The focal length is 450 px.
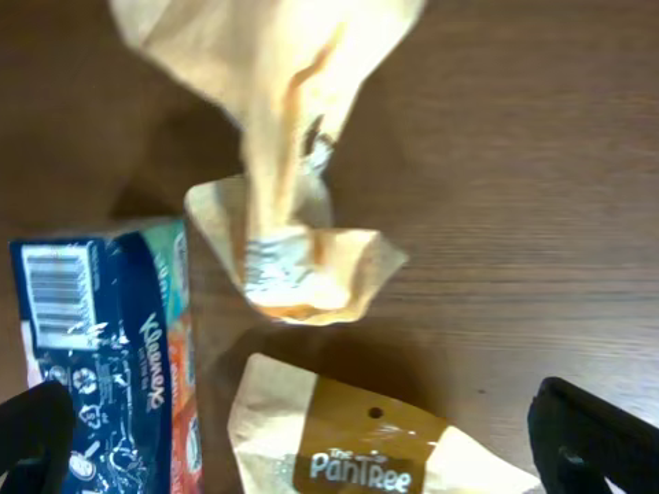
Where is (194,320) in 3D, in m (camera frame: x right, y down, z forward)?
(-0.080, 0.044, 0.262)

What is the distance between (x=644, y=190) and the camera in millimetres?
231

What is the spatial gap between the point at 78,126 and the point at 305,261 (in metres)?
0.163

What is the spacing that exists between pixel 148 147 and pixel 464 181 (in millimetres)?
175

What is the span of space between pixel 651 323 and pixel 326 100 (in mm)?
208

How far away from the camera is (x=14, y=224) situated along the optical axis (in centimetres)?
26.1

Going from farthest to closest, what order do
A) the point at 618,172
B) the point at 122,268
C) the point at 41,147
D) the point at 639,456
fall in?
1. the point at 41,147
2. the point at 618,172
3. the point at 122,268
4. the point at 639,456

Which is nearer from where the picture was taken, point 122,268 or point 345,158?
point 122,268

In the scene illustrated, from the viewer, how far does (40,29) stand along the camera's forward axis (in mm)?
242

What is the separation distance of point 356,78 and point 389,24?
0.088 feet

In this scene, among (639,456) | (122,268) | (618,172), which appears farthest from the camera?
(618,172)

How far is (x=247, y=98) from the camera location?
0.186 metres

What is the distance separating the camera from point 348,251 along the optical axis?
0.205 m

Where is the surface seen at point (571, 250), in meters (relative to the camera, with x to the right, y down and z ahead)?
(0.128, 0.002, 0.239)

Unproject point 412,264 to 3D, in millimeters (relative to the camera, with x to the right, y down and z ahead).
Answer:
(45, 9, 247)

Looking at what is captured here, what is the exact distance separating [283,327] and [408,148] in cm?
12.2

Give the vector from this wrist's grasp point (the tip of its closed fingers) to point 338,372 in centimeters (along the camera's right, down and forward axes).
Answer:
(0.9, 3.9, 16.5)

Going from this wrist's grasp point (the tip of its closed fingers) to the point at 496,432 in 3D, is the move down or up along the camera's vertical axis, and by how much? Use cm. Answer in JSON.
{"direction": "down", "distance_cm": 7.3}

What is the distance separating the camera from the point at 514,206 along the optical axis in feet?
0.779

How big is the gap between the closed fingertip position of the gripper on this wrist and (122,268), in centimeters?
12.7

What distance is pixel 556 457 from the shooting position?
87 millimetres

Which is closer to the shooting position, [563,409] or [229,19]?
[563,409]

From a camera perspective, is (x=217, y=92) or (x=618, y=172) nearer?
(x=217, y=92)

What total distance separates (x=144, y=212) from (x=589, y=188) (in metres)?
0.242

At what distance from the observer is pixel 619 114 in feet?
0.742

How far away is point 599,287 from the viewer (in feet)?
0.790

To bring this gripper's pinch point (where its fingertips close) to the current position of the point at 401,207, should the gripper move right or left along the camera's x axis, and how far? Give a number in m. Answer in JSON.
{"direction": "right", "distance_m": 0.043}
